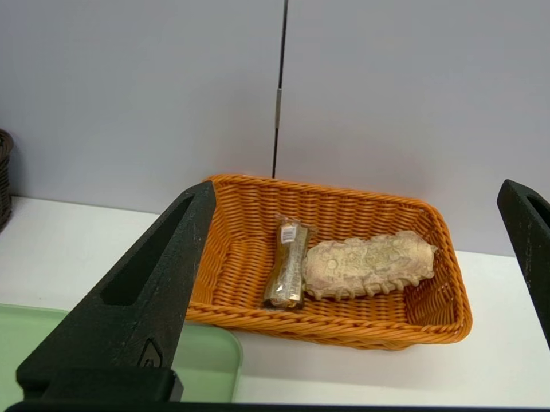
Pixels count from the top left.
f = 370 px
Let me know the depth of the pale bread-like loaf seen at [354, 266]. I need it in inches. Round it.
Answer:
Roughly 16 inches from the viewpoint.
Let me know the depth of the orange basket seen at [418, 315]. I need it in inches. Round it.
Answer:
Roughly 16 inches from the viewpoint.
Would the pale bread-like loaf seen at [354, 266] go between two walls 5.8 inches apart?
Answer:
Yes
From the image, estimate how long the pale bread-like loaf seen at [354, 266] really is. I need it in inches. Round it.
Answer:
Roughly 6 inches at its longest.
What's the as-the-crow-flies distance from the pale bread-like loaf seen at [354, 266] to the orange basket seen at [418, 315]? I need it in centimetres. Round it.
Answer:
9 centimetres
